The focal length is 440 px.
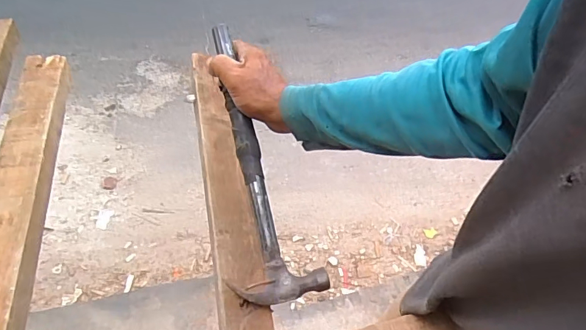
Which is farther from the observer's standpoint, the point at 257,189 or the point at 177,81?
the point at 177,81

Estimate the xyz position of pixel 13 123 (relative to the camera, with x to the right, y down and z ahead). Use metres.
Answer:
(-0.383, -0.056, 0.599)

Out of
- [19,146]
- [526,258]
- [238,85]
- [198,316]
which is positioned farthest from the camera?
[198,316]

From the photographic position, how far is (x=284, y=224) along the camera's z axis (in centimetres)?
152.9

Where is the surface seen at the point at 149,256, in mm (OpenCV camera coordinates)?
(-459, 293, 1399)

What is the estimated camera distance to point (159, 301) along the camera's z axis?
1.278 metres

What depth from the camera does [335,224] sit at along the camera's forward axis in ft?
5.077

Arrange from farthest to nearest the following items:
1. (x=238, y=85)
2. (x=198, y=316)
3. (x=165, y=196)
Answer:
1. (x=165, y=196)
2. (x=198, y=316)
3. (x=238, y=85)

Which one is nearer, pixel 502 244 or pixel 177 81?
pixel 502 244

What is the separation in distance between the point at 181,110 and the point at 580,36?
175.9cm

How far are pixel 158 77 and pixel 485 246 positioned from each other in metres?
1.926

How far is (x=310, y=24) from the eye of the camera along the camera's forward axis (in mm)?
2405

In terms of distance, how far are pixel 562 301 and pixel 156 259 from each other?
1308 mm

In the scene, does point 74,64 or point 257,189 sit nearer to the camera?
point 257,189

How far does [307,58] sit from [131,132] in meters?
0.885

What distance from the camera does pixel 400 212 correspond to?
5.306 feet

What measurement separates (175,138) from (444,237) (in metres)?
1.095

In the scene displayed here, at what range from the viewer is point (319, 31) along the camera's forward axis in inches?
93.57

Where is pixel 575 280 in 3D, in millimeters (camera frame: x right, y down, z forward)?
(149, 61, 231)

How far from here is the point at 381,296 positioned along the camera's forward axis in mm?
1362

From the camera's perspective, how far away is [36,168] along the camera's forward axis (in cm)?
54.9

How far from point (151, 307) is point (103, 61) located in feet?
4.178

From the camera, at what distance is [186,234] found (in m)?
1.475
